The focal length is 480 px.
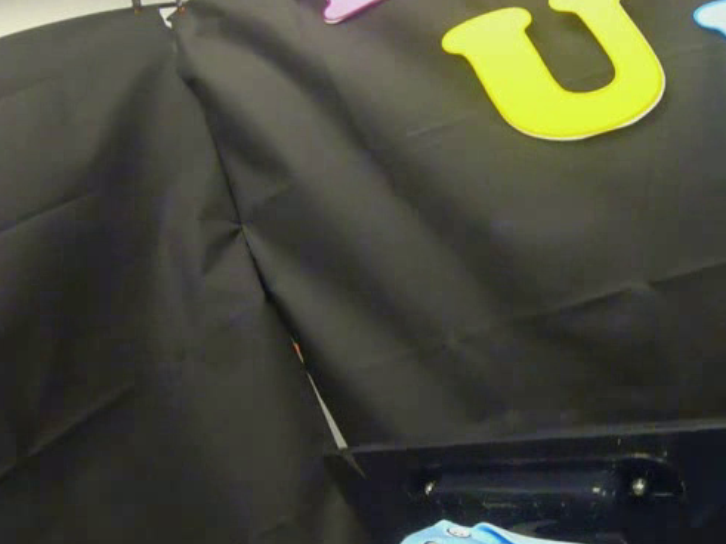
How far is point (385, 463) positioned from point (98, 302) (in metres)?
0.618

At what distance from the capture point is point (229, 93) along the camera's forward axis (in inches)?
37.08

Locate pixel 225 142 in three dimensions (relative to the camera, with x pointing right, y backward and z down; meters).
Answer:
(-0.284, -0.950, -0.319)

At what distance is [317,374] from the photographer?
858 millimetres

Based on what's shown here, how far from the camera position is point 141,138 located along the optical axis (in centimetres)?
89.0

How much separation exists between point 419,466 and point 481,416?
52.2cm

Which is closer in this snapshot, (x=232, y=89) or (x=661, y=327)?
(x=661, y=327)

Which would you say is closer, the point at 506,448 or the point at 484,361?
the point at 506,448

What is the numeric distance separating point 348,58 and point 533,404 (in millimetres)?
815

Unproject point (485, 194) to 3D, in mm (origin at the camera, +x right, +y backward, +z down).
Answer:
(194, -778, -153)

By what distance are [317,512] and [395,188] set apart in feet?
2.164

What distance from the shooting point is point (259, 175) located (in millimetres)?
915

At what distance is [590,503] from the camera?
0.230 metres

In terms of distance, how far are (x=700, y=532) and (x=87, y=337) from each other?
827 mm

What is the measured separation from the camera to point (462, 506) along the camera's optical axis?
291mm

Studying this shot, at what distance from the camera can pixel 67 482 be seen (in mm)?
576

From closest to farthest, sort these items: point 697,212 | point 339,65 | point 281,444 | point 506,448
point 506,448 < point 697,212 < point 281,444 < point 339,65

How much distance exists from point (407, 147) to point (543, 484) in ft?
2.296

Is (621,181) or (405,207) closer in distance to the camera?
(621,181)

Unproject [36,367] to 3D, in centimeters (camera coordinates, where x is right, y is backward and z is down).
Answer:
(-51.6, -62.2, 12.5)

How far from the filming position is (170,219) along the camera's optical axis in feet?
2.814

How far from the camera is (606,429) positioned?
0.238 metres

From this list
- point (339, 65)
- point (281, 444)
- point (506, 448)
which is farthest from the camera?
point (339, 65)
